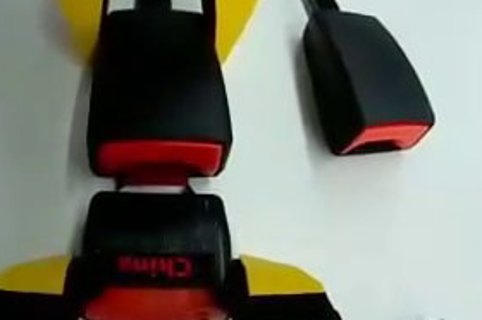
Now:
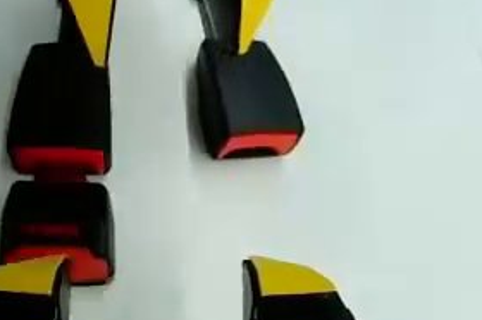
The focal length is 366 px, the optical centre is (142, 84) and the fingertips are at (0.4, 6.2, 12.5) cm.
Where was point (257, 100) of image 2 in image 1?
[384, 90]
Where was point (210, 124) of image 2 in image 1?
[333, 117]
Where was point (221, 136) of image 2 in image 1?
[349, 129]
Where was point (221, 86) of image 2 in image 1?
[346, 71]
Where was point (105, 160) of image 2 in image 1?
[220, 159]
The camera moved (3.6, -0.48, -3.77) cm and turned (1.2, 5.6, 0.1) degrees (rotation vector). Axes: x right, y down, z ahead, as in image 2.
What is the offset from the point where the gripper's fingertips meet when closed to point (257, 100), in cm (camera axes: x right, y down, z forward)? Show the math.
In image 1: (384, 90)
Lens distortion: too large to triangulate
Estimated depth ~ 19.1 cm
Right of the camera ~ 6.2 cm
Down from the camera ~ 0.9 cm
From the fingertips = (right, down, depth) - fingertips = (6.2, 0.9, 19.1) - (0.4, 6.2, 12.5) = (5.8, -5.3, 6.6) cm
Between the fingers? no
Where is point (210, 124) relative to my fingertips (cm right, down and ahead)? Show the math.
In image 1: (333, 117)
Lens distortion: too large to triangulate
Estimated depth ~ 19.6 cm
Right of the camera = (x - centre x) * depth / focal length = (210 - 142) * 19.6 / 366 = 3.6 cm
Down from the camera = (y - centre y) * depth / focal length = (124 - 84) * 19.6 / 366 = 2.1 cm
From the fingertips = (right, down, depth) - fingertips = (3.6, 2.1, 19.6) - (0.4, 6.2, 12.5) = (3.2, -4.1, 7.1) cm
Between the fingers? no
